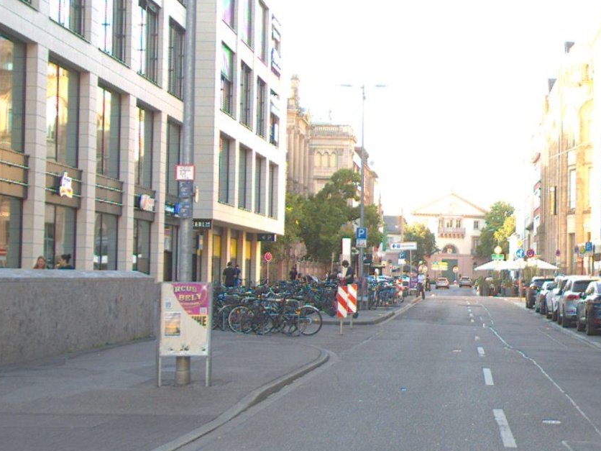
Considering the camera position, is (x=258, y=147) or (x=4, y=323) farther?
(x=258, y=147)

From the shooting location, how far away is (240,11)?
63.2 meters

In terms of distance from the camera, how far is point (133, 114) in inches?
1892

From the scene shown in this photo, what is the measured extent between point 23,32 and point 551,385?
77.6 ft

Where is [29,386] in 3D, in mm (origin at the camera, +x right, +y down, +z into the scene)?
(-3502, 2014, 15761)

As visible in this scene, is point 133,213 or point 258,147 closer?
point 133,213

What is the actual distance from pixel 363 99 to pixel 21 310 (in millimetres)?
29587

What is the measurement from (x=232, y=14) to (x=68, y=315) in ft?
146

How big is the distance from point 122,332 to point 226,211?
37.4 metres

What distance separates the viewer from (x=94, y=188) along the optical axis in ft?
142

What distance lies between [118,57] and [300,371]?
3123 cm

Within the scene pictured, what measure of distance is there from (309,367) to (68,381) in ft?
15.6

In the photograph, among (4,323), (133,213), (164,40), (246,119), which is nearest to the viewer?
(4,323)

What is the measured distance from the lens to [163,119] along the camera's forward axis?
5280 cm

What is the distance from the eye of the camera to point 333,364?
71.3 ft

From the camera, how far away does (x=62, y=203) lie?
1580 inches

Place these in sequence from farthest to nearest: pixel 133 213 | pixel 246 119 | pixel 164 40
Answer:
pixel 246 119 > pixel 164 40 > pixel 133 213

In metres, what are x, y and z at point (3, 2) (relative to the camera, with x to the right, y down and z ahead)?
(-8.46, -6.12, 35.06)

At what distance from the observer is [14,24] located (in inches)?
1413

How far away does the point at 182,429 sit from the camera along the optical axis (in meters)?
12.4

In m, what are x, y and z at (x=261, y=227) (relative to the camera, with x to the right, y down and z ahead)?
(-2.26, 0.13, 70.14)

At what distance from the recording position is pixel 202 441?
11.4 m
